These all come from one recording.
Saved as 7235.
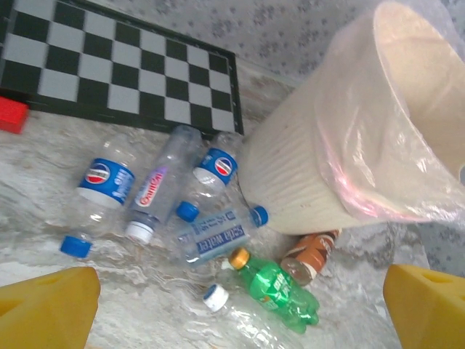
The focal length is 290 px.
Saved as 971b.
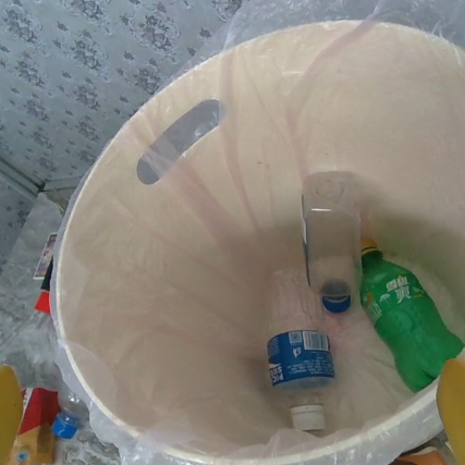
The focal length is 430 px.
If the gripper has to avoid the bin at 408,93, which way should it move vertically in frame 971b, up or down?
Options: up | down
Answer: down
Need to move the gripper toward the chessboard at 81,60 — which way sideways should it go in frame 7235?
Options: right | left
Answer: left
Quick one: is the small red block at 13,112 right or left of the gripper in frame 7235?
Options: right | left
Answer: left
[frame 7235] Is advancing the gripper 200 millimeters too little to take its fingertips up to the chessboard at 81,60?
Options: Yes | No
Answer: Yes
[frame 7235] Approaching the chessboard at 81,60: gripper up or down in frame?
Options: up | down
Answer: up
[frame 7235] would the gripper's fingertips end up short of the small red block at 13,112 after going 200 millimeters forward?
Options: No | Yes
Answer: Yes
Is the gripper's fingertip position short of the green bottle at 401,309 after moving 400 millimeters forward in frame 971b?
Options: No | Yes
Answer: No
